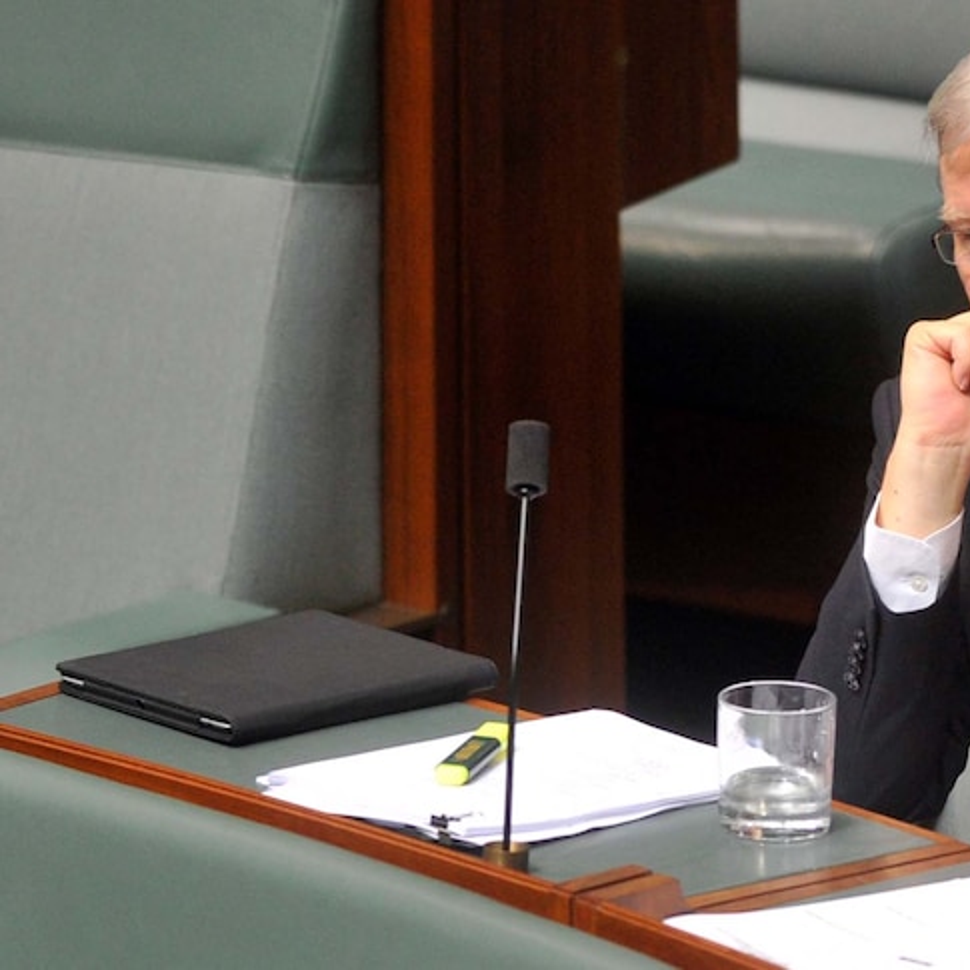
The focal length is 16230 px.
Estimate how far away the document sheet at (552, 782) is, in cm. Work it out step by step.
Edges: (258, 782), (718, 759)
Actual size ~ 28.3 cm
Apparent size = sqrt((718 - 258)**2 + (782 - 759)**2) = 461 px
Depth = focal length * actual size / apparent size = 16230 * 28.3 / 461 = 996.3 cm
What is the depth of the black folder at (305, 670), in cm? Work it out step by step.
Edges: (58, 665), (496, 682)
Actual size ~ 27.5 cm
Apparent size = sqrt((496 - 58)**2 + (682 - 665)**2) = 438 px
Depth = focal length * actual size / apparent size = 16230 * 27.5 / 438 = 1019.0 cm
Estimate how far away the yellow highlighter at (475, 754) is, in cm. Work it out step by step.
Edges: (437, 783), (507, 726)
Actual size ~ 5.6 cm
Apparent size = sqrt((507 - 437)**2 + (783 - 726)**2) = 90 px
Depth = focal length * actual size / apparent size = 16230 * 5.6 / 90 = 1009.9 cm
